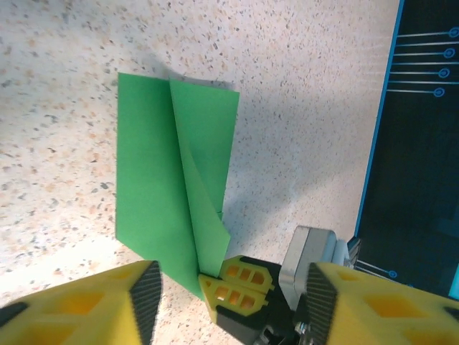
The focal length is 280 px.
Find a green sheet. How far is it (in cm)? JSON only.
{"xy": [176, 125], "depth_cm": 18.7}
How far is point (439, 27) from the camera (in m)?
0.549
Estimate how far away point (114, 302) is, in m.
0.064
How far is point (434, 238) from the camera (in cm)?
61.1
